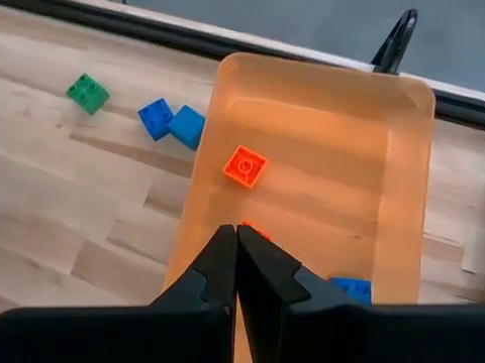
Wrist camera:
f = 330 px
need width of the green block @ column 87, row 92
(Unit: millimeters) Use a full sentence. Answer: In reality, the green block @ column 87, row 92 is 36 mm wide.
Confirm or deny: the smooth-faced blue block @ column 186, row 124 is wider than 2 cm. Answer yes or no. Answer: Yes
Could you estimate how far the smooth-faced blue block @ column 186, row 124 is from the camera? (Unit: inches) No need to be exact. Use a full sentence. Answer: The smooth-faced blue block @ column 186, row 124 sits 13 in from the camera.
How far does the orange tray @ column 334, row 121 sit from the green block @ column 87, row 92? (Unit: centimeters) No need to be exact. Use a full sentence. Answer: The orange tray @ column 334, row 121 lies at a distance from the green block @ column 87, row 92 of about 27 cm.
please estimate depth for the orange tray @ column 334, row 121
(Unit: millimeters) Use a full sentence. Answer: The orange tray @ column 334, row 121 is at a depth of 344 mm.
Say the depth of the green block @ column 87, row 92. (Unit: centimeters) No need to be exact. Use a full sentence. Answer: From where the picture was taken, the green block @ column 87, row 92 is about 36 cm away.
